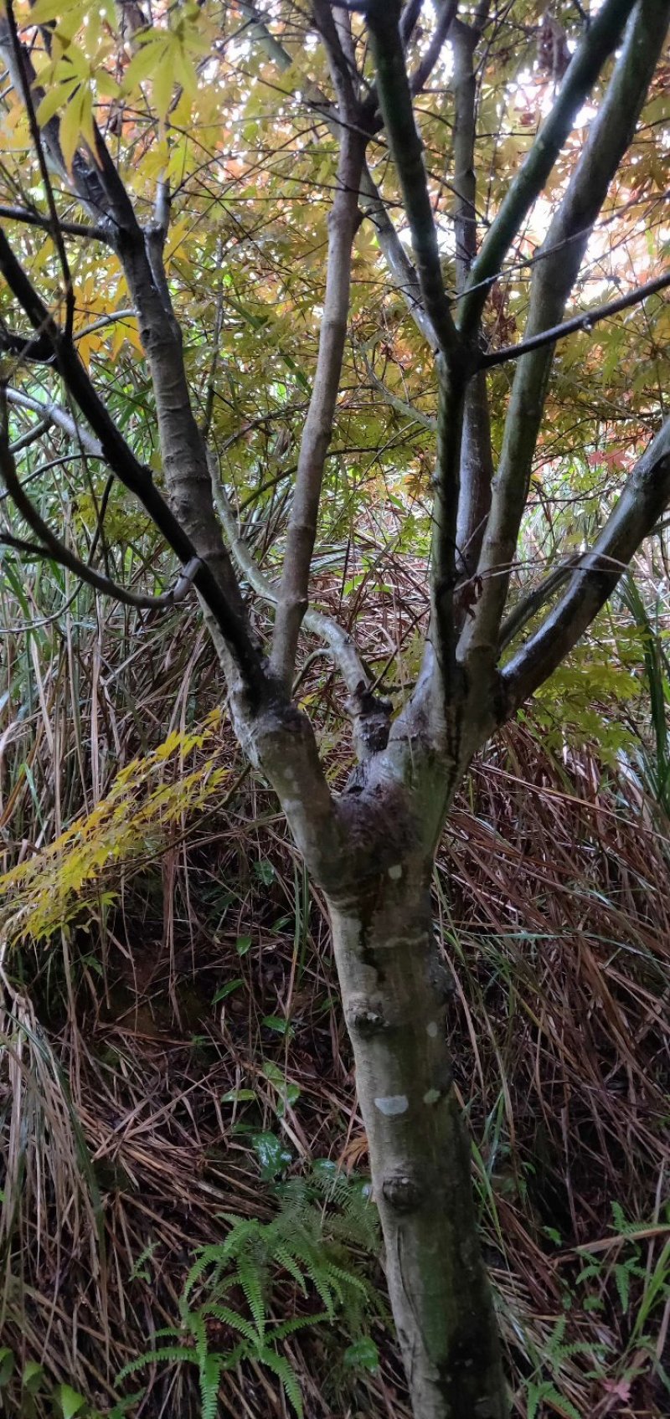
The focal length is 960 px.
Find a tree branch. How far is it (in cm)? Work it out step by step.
Position in the image: (316, 409)
Edge pixels: (287, 690), (355, 132)
Apparent size = sqrt((355 - 287)^2 + (690 - 132)^2) = 562 px
Real size ≈ 68.0 cm
Depth = focal length * real size / apparent size = 960 * 68.0 / 562 = 116.2 cm
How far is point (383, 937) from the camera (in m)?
1.07
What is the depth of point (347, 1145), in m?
1.47
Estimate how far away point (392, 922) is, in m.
1.07
